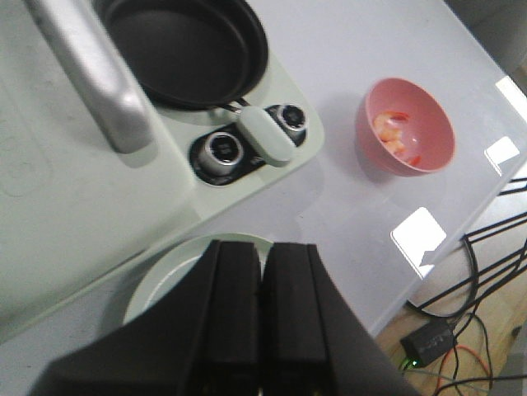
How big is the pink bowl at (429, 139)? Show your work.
True size ~ 13.1 cm
Edges: (364, 98), (446, 164)
Size in the image = sqrt((446 - 364)**2 + (164 - 98)**2) = 105 px
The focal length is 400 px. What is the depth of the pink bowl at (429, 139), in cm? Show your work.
Distance = focal length * true size / size in the image = 400 * 13.1 / 105 = 49.9 cm
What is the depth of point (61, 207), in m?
0.232
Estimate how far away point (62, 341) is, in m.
0.308
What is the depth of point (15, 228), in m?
0.224
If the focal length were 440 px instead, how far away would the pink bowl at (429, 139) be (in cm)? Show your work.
Distance = focal length * true size / size in the image = 440 * 13.1 / 105 = 54.9 cm
